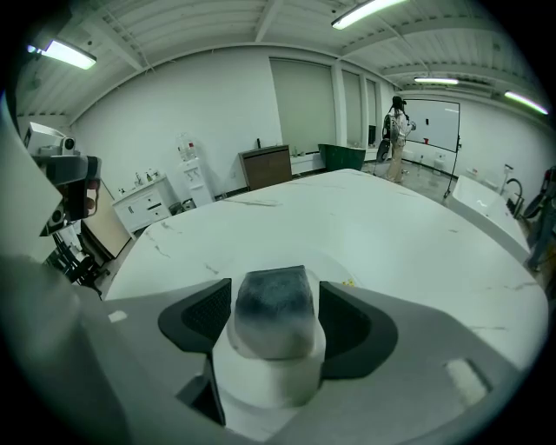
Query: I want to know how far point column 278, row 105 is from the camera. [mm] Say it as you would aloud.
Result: two thousand one hundred six millimetres
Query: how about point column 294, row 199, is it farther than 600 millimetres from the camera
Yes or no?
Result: no
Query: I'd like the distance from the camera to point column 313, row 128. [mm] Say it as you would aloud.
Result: two thousand five hundred thirty-eight millimetres
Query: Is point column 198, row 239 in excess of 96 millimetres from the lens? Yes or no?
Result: yes
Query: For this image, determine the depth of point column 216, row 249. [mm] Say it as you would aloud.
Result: one hundred ninety-three millimetres
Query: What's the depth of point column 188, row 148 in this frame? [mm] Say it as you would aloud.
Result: one thousand seven hundred eight millimetres
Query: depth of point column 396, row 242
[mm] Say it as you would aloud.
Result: one hundred fifty millimetres
